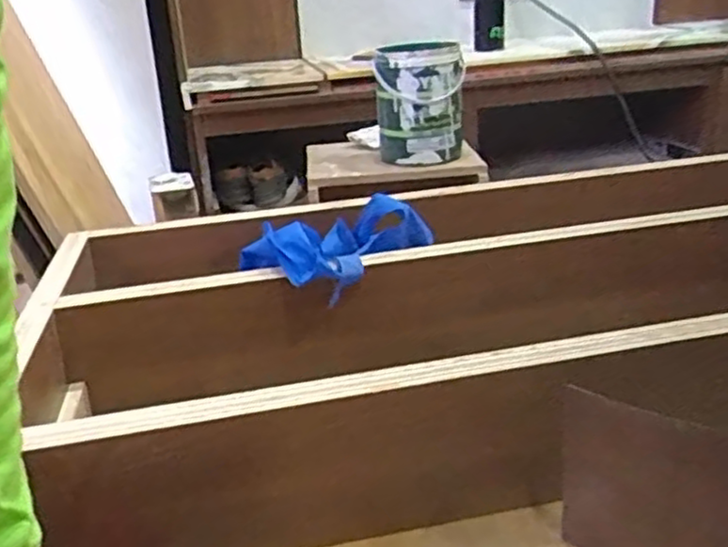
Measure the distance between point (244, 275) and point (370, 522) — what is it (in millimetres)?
322

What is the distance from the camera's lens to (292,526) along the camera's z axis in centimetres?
65.1

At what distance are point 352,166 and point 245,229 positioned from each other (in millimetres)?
415

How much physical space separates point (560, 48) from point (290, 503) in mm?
1603

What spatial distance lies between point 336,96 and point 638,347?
3.596ft

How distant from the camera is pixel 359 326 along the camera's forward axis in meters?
0.857

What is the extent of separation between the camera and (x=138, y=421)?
0.588 m

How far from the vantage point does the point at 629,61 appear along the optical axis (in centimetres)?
189.0

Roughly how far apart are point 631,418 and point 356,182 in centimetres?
79.1

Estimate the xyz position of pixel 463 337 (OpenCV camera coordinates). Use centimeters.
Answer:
(11.0, 7.1, 82.3)

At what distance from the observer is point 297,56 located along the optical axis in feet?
6.740

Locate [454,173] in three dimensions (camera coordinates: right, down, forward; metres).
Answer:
(0.169, -0.186, 1.365)

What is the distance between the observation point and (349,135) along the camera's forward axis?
1558 millimetres

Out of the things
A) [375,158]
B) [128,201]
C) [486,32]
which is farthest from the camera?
[486,32]

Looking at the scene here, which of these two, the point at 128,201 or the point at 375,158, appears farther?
the point at 128,201

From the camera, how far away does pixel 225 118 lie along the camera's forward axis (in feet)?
5.644

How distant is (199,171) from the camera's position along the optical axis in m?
1.747

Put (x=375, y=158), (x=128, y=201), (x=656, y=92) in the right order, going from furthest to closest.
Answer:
(x=656, y=92) > (x=128, y=201) > (x=375, y=158)

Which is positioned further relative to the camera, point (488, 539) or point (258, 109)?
point (258, 109)

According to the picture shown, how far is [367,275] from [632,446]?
36.7 centimetres

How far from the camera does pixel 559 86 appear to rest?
6.220 ft

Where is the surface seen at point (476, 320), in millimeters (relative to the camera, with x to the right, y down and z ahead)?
(124, 52, 821)

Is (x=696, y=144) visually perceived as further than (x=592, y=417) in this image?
Yes
